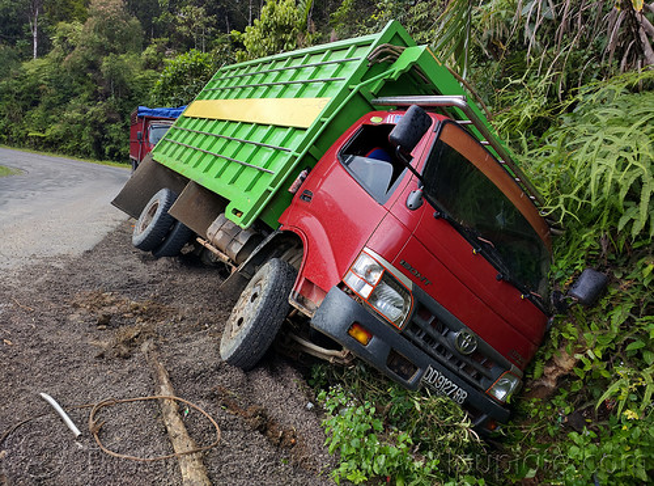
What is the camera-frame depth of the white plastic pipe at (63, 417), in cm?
271.1
